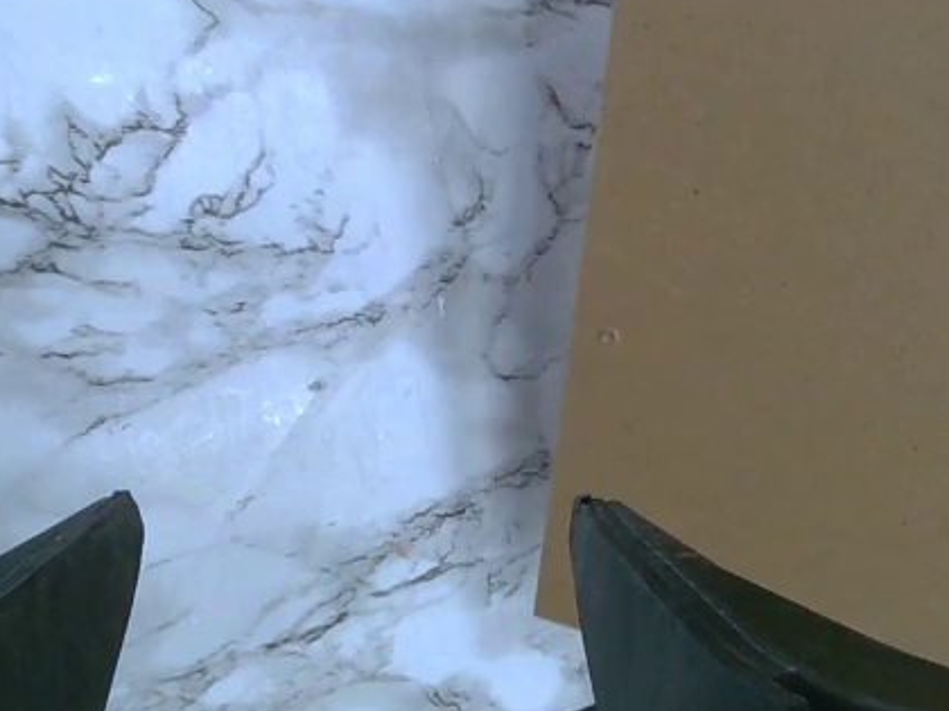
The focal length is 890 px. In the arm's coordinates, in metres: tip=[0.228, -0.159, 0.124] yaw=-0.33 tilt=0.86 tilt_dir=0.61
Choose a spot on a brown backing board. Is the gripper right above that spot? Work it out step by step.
Brown backing board: pixel (841, 364)
Going straight down, the gripper lands at: (139, 407)
Gap right in the image ~ 0.140 m
Gap up in the image ~ 0.013 m
Image right, in the arm's axes = (cos(yaw), sin(yaw)) = (cos(-0.33), sin(-0.33)) = (0.946, -0.324)
Image up, in the arm's axes = (-sin(yaw), cos(yaw)) = (0.324, 0.946)
Move = gap right * image right + gap up * image up = 0.140 * (0.946, -0.324) + 0.013 * (0.324, 0.946) = (0.137, -0.033) m
Target = tip + move = (0.228, -0.159) + (0.137, -0.033) = (0.365, -0.192) m
Distance to move = sqrt(0.137**2 + (-0.033)**2) = 0.141 m
Lined up (within 0.02 m)? 0.141 >= 0.02, so no
